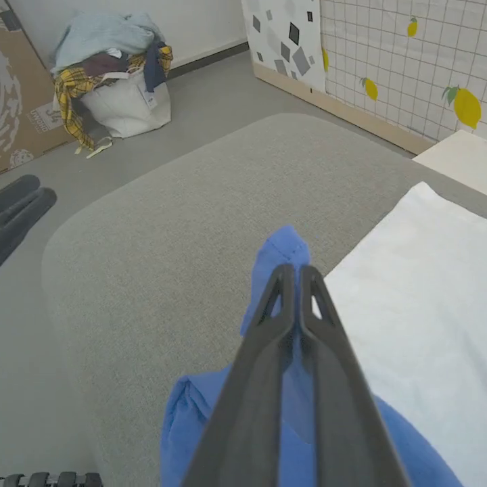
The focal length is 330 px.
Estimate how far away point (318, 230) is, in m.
0.396
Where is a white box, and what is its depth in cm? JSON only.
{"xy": [483, 164], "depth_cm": 80.5}
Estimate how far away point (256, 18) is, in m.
1.428
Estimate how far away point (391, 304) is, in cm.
31.1
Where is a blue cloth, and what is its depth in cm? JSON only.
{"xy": [197, 387], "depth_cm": 27.2}
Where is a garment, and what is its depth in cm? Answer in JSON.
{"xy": [98, 32], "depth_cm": 127.4}
